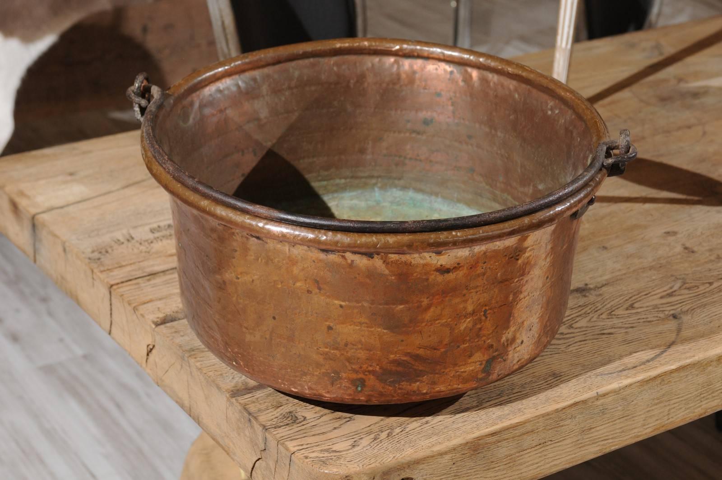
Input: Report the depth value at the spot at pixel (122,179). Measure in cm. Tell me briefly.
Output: Close to 149 cm.
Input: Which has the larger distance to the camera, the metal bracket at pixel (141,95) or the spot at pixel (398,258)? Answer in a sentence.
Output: The metal bracket at pixel (141,95) is deeper.
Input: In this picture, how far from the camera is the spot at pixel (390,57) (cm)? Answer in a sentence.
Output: That's 130 cm.
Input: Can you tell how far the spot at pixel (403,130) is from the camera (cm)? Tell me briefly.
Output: Depth: 135 cm.
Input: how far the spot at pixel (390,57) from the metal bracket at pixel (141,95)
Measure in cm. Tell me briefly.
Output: Straight line: 28 cm.
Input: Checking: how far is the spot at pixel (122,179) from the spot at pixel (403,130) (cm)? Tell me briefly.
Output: Roughly 35 cm in a straight line.
